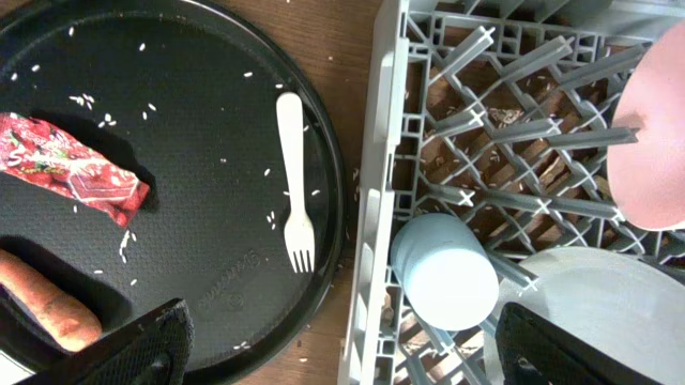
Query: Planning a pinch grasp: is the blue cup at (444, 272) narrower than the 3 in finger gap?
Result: Yes
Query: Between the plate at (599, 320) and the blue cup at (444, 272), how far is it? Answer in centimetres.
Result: 13.1 cm
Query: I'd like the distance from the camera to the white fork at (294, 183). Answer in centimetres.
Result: 30.7 cm
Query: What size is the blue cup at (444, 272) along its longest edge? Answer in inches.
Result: 3.8 in
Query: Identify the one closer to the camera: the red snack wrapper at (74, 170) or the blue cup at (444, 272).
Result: The blue cup
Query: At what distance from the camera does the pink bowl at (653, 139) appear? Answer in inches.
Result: 8.8 in
